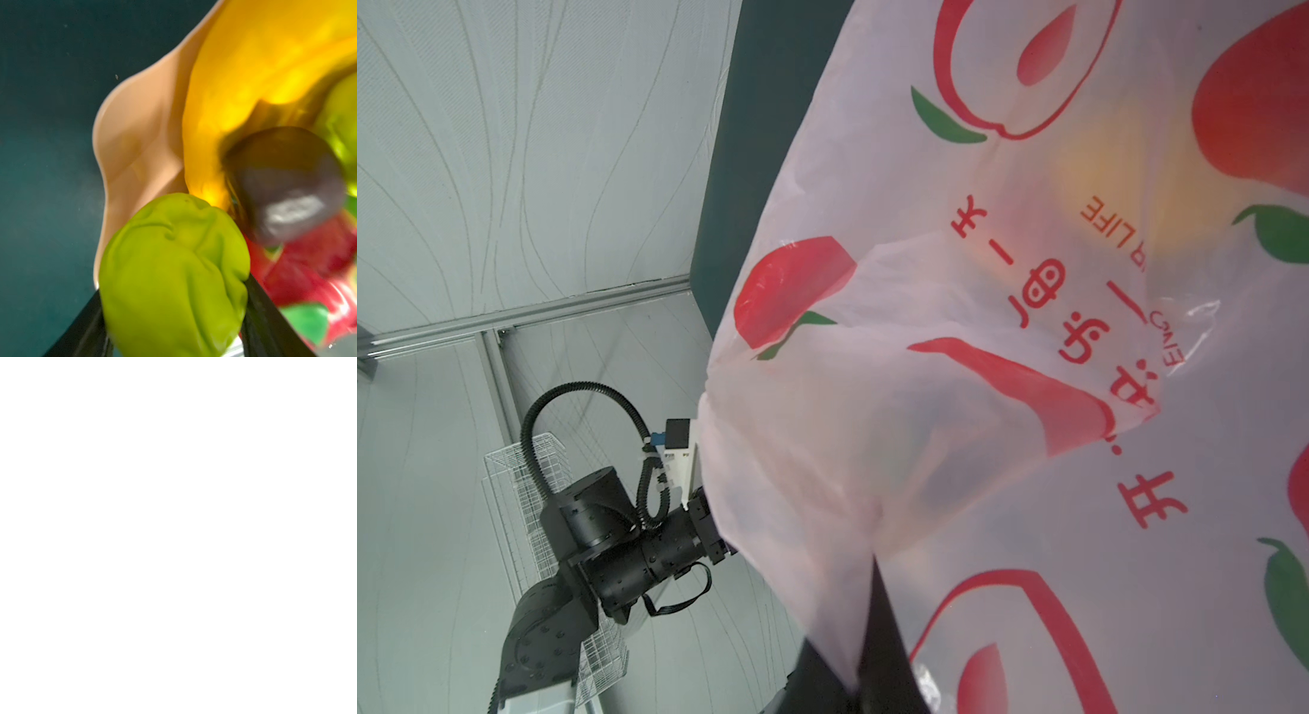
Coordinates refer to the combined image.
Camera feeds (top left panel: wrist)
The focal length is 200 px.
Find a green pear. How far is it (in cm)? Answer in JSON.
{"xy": [172, 247], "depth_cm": 7.1}
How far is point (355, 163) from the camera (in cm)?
10.0
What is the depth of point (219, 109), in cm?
8.9
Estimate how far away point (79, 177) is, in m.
0.162
